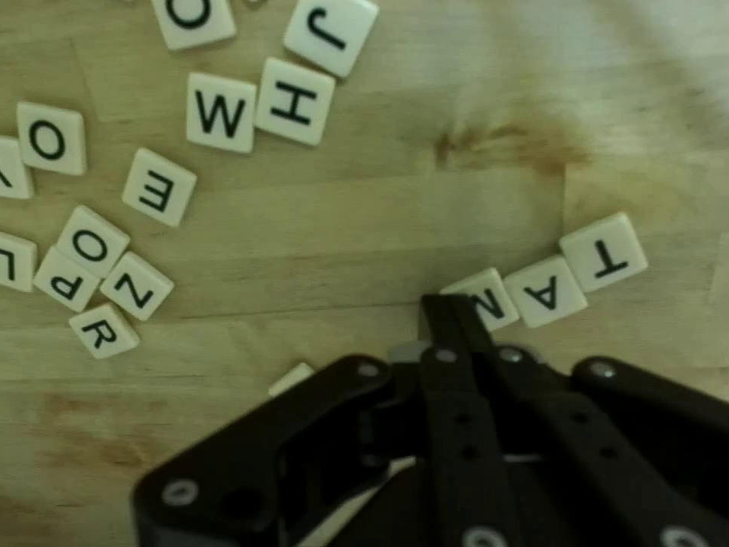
distance from camera to the partly covered cream square tile at pixel (497, 300) = 171 mm.
the spot at pixel (671, 313) depth (from camera) = 171 mm.
the spot at pixel (394, 314) camera range = 181 mm.
greater camera distance (the spot at pixel (349, 285), the spot at pixel (237, 33)) = The spot at pixel (349, 285).
the spot at pixel (131, 276) depth from viewpoint = 180 mm.
measured distance the partly covered cream square tile at pixel (497, 300) to the spot at pixel (430, 297) = 22 mm.
